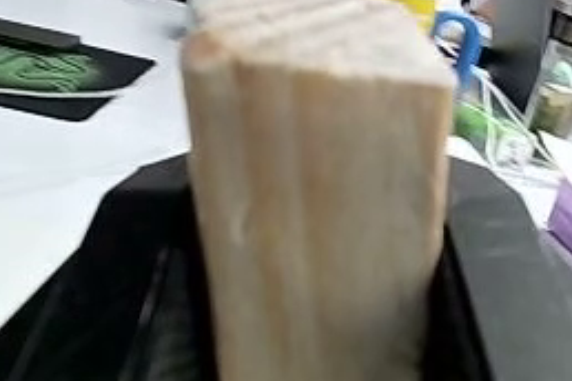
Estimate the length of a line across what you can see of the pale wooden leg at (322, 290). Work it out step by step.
Physical size: about 2.2 cm
Endpoints: (209, 290), (426, 290)
Size in the image = 426 - 209 = 217 px
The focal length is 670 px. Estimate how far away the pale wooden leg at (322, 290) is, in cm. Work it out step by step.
Distance from the camera = focal length * physical size / size in the image = 670 * 2.2 / 217 = 6.8 cm
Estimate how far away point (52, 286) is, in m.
0.062
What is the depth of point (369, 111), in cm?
6.1
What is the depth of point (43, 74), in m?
0.742
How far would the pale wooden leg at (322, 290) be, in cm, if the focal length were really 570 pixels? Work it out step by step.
Distance from the camera = focal length * physical size / size in the image = 570 * 2.2 / 217 = 5.8 cm
